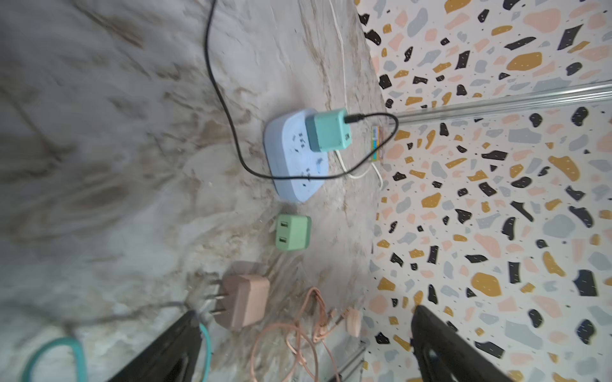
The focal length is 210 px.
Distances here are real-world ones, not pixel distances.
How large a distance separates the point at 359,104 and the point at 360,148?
9.3 cm

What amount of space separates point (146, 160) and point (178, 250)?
0.223ft

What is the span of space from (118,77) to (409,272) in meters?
0.759

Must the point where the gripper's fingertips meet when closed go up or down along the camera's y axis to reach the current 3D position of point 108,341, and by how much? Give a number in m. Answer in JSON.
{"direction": "down", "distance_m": 0.035}

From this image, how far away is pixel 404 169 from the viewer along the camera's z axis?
0.752m

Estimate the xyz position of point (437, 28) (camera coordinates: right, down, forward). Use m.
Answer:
(0.312, -0.369, 0.496)

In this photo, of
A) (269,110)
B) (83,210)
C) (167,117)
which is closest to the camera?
(83,210)

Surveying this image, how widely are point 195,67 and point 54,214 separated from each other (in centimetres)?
13.1

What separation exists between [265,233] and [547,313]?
729mm

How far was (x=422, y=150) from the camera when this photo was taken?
73.9 centimetres

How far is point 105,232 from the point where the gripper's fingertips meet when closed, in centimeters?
13.2

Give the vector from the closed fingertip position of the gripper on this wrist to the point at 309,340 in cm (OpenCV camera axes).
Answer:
(1.1, 16.7, 25.6)

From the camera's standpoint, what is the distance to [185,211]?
0.174 meters

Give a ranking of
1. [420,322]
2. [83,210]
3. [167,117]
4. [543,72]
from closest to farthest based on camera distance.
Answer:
1. [420,322]
2. [83,210]
3. [167,117]
4. [543,72]

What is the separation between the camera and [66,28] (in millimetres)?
115

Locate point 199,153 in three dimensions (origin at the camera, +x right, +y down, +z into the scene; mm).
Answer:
(-87, -36, 181)

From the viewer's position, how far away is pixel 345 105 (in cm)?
43.1

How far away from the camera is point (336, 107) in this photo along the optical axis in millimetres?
397

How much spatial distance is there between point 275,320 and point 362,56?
21.04 inches

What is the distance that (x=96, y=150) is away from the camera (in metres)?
0.128

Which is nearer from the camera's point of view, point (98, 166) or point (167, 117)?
point (98, 166)

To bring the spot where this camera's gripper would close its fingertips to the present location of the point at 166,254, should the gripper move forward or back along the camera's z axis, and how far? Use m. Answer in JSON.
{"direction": "forward", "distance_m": 0.069}

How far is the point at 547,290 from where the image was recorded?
53.1 cm

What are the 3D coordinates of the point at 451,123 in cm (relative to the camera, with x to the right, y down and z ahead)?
(49.8, -23.6, 71.4)

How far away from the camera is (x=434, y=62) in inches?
22.65

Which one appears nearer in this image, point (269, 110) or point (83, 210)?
point (83, 210)

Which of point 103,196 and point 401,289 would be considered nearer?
point 103,196
